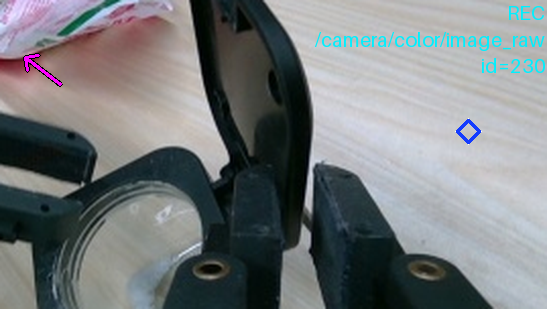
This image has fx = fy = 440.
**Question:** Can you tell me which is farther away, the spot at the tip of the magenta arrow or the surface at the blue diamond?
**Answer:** spot at the tip of the magenta arrow

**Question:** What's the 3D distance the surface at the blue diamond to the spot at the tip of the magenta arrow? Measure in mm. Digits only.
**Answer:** 352

